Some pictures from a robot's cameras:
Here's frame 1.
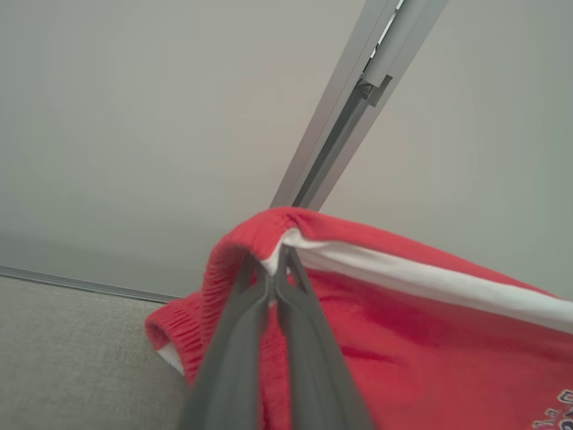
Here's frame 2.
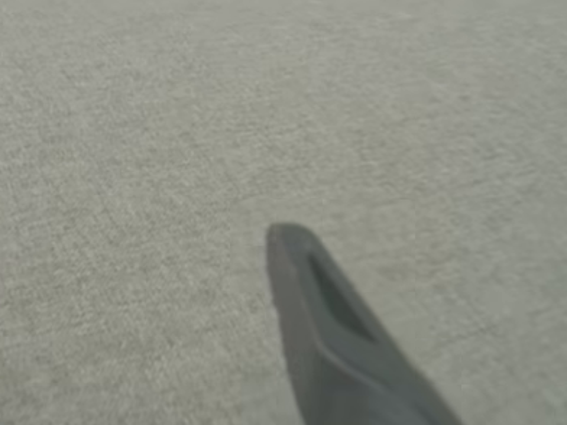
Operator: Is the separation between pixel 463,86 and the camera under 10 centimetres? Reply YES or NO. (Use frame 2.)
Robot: NO.
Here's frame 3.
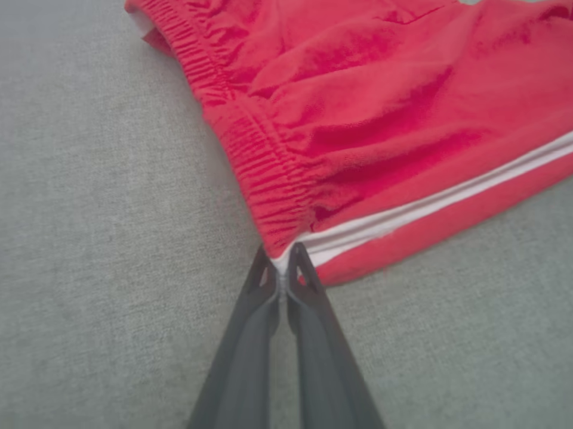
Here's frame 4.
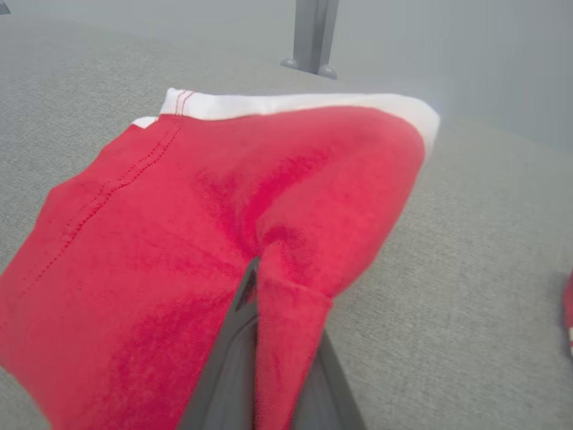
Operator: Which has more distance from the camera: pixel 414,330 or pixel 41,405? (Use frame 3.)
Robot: Pixel 414,330.
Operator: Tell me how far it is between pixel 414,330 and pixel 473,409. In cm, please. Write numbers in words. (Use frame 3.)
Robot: Three centimetres.
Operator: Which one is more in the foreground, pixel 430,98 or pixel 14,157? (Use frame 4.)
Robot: Pixel 14,157.
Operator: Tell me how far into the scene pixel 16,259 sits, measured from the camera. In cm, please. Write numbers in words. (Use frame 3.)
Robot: Eleven centimetres.
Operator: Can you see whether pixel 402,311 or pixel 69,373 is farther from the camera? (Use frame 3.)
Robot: Pixel 402,311.
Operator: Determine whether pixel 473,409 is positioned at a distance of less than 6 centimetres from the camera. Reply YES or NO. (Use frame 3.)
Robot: NO.
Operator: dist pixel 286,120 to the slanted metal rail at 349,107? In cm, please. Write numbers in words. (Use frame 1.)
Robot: Seven centimetres.
